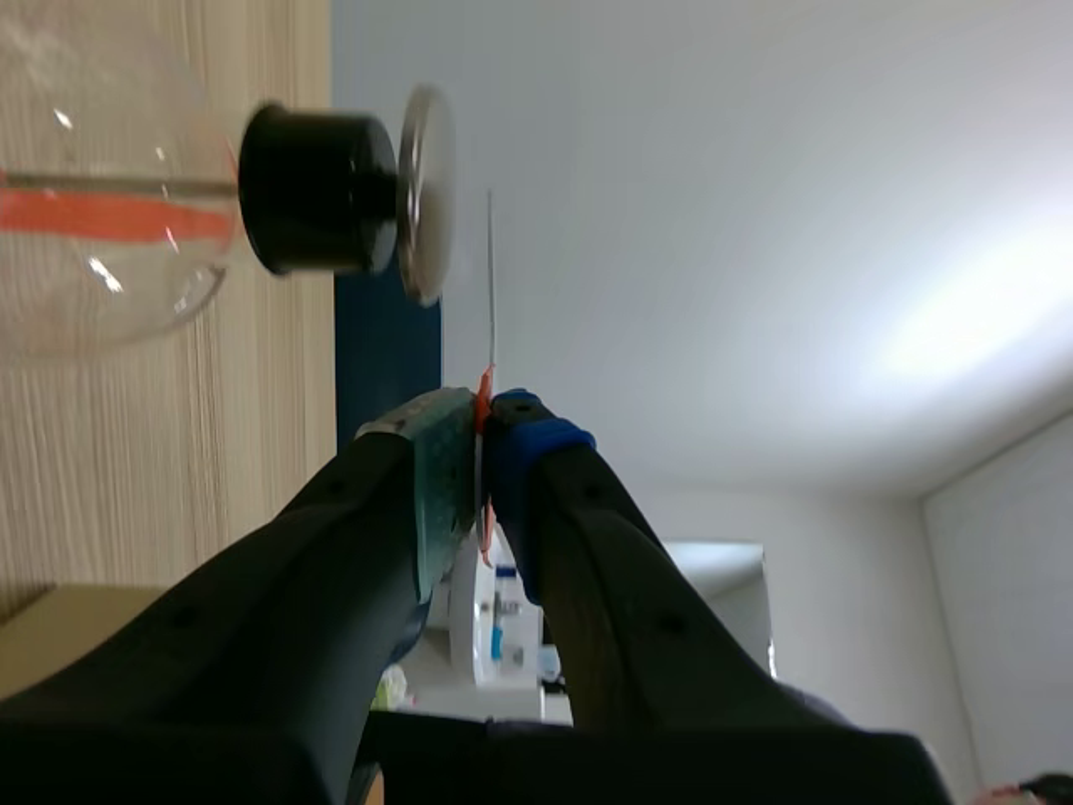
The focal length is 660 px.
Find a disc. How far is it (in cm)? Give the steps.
Location: (423, 192)
Endpoints: (427, 84), (427, 304)
Size in pixels = 304 - 84 = 220 px
Real size ≈ 4.7 cm
Depth = focal length × real size / size in pixels = 660 × 4.7 / 220 = 14.1 cm
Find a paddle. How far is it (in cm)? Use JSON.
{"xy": [490, 285], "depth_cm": 156.3}
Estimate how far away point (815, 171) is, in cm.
121.3
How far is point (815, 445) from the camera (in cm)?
231.2
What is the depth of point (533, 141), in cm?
116.2
